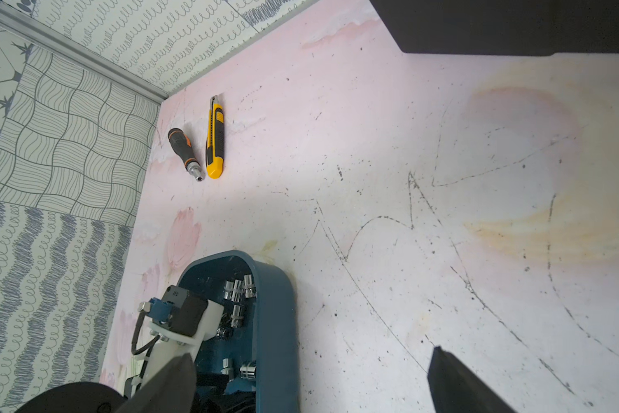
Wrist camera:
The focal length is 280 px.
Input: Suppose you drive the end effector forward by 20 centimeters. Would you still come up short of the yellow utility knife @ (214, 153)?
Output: Yes.
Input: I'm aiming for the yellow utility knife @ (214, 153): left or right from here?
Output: Left.
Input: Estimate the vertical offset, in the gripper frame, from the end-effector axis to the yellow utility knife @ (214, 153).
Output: Down: 3.9 centimeters.
